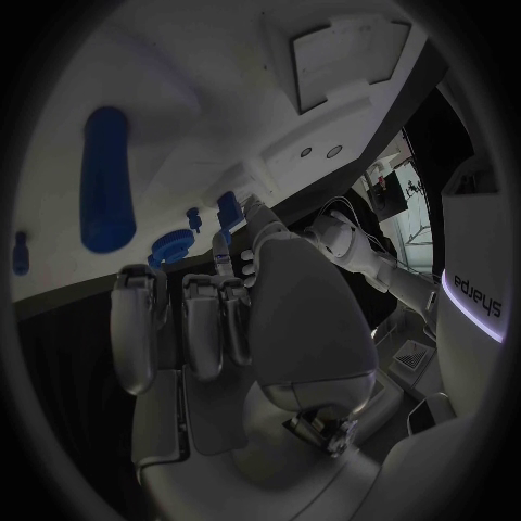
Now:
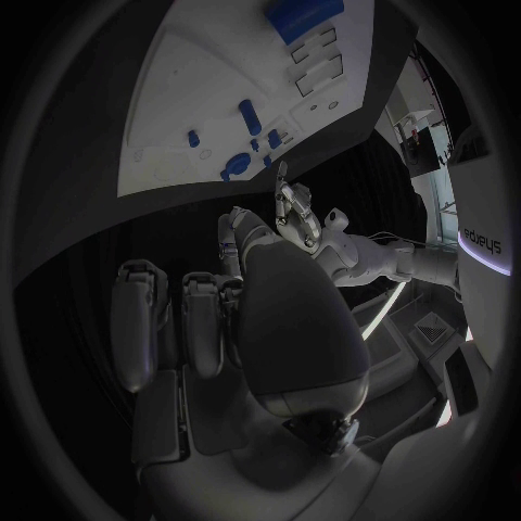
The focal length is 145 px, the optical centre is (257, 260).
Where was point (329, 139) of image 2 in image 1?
[308, 198]
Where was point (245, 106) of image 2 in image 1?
[104, 133]
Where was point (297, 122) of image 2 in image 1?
[274, 177]
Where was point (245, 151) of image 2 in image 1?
[183, 227]
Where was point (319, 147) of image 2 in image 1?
[294, 208]
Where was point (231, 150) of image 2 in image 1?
[153, 229]
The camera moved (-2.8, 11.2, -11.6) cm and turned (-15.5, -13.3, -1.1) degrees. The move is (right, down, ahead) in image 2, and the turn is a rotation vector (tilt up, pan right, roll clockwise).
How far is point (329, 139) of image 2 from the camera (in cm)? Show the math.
Same point in image 1: (308, 198)
Lens distortion: too large to triangulate
Depth ≈ 39.4 cm
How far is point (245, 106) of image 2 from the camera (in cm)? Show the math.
Same point in image 1: (104, 133)
Lens distortion: too large to triangulate
Depth ≈ 14.0 cm
